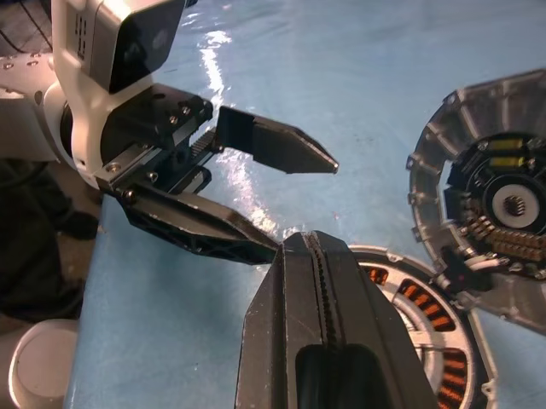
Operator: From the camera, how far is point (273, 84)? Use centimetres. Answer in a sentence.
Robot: That's 32.5cm.
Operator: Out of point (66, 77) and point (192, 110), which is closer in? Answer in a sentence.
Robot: I'd say point (66, 77).
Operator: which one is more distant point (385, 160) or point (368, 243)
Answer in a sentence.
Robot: My answer is point (385, 160).
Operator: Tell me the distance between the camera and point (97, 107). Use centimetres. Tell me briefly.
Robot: Somewhere near 14.4cm.
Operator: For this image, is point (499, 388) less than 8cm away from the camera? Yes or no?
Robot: no
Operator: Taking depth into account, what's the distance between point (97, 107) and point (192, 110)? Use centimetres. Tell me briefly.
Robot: Approximately 4.3cm.
